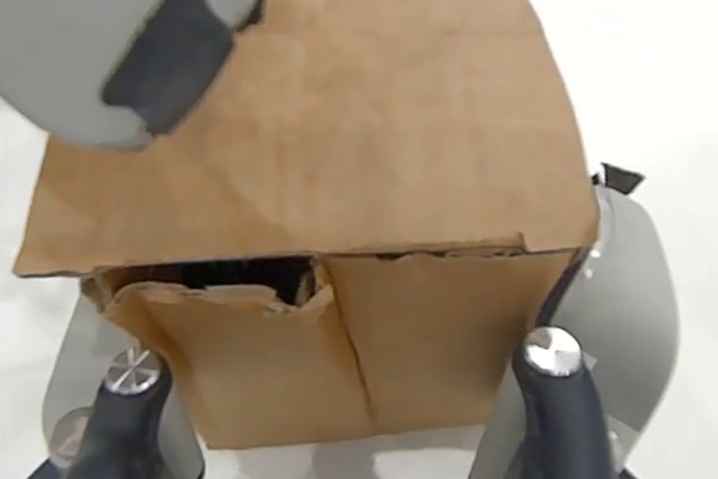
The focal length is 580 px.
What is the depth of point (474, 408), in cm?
13.1
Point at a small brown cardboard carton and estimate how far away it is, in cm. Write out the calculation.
Pixel: (341, 248)
Endpoints: (26, 235), (585, 167)
Size in pixels = sqrt((585 - 26)^2 + (235 - 167)^2) = 563 px
Physical size ≈ 7.9 cm
Distance from the camera = focal length * physical size / size in pixels = 580 * 7.9 / 563 = 8.1 cm
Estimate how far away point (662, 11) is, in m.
0.22
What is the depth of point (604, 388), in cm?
8.9
